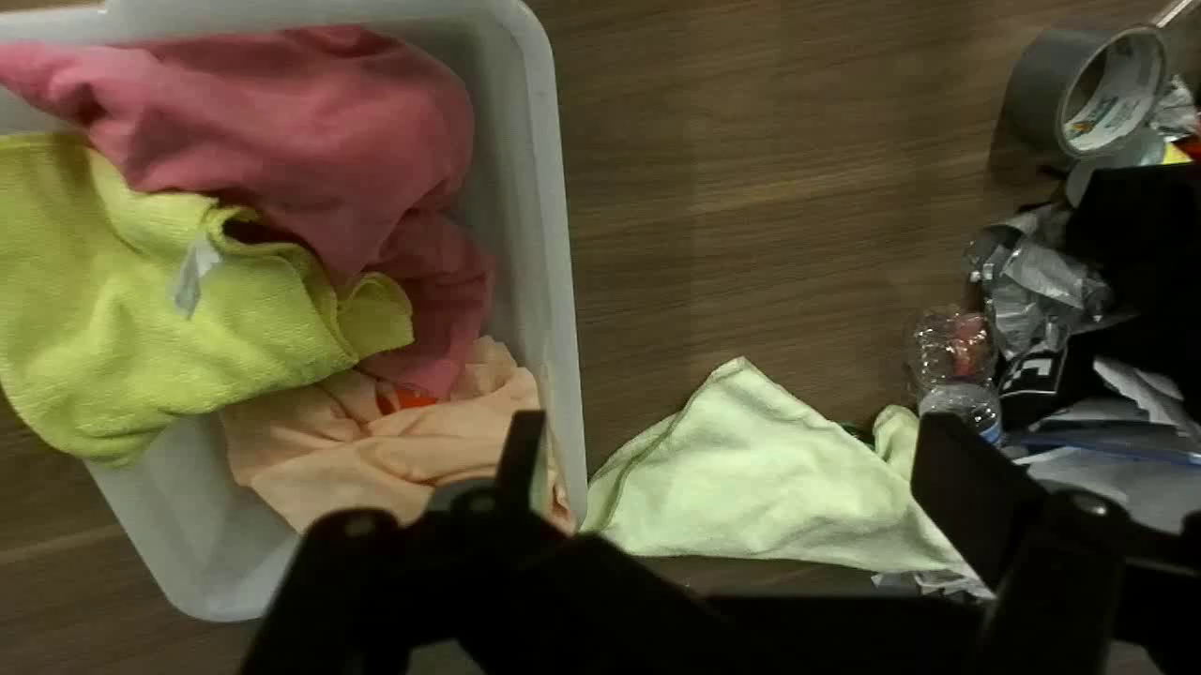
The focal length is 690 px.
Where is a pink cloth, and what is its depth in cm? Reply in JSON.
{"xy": [300, 132], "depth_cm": 30.3}
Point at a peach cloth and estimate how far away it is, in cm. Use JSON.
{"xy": [394, 450], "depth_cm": 42.4}
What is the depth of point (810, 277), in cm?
54.6
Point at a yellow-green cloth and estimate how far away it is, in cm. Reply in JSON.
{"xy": [142, 300], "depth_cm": 34.3}
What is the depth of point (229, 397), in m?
0.369
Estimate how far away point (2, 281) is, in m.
0.305
